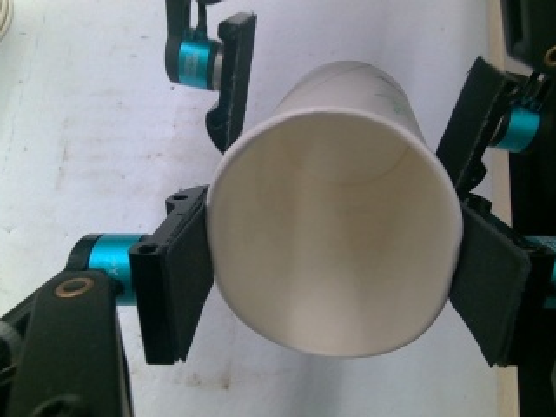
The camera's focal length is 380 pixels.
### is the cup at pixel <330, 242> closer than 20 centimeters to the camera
Yes.

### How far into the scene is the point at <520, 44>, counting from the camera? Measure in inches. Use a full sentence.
The camera is separated from the point at <520, 44> by 3.9 inches.

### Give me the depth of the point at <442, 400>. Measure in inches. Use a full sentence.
The point at <442, 400> lies at roughly 7.5 inches from the camera.

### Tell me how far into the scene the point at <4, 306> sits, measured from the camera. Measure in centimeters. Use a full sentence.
From where the picture was taken, the point at <4, 306> is about 22.4 centimeters away.

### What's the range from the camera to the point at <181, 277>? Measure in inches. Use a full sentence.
Seen from the camera, the point at <181, 277> lies at a depth of 3.1 inches.

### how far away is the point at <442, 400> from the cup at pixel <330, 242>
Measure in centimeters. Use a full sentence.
The cup at pixel <330, 242> and the point at <442, 400> are 12.7 centimeters apart.

